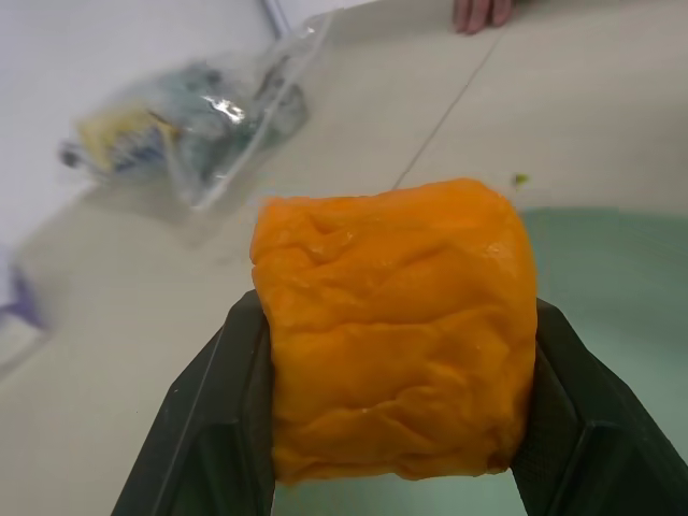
Question: Camera-to-spot at pixel (469, 295) range? A rough figure will do. Write numbers in words.
Answer: Seven centimetres.

Question: Camera-to-spot at pixel (141, 124) range? A rough figure will do. Write numbers in words.
Answer: Thirty-nine centimetres.

Question: Camera-to-spot at pixel (392, 243) range? A rough figure will do. Write numbers in words.
Answer: Seven centimetres.

Question: Camera-to-spot at pixel (449, 133) range? A rough figure will do. Write numbers in words.
Answer: Thirty-one centimetres.

Question: Camera-to-orange fruit @ (393, 327) range? A rough figure will do. Write numbers in words.
Answer: Seven centimetres.

